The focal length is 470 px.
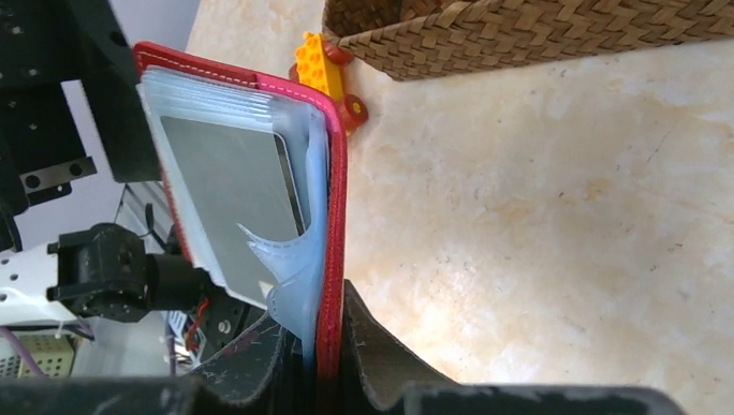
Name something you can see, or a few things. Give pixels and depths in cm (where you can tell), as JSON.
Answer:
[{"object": "grey card", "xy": [224, 193]}, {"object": "orange-yellow toy block", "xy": [321, 64], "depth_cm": 39.3}]

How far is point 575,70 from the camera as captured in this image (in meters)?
0.281

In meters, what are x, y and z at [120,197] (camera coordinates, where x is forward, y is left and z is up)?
(0.731, 0.403, 0.016)

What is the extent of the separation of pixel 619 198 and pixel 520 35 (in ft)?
0.335

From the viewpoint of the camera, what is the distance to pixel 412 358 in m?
0.084

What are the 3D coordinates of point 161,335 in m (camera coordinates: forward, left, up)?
(0.576, 0.266, -0.165)

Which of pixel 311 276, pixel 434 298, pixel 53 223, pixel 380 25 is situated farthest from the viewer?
pixel 53 223

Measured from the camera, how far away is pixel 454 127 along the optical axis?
331 millimetres

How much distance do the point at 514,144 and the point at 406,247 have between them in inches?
4.10

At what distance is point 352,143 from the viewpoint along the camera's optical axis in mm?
396

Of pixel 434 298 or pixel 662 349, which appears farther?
pixel 434 298

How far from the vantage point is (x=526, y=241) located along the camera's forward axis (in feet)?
0.937

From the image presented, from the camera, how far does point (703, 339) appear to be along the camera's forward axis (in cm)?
22.3

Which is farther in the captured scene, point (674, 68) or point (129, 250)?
point (129, 250)

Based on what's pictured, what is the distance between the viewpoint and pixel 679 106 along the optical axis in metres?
0.244

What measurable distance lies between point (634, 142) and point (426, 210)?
5.25 inches

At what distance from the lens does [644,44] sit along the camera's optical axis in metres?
0.249

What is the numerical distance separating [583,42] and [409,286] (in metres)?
0.186
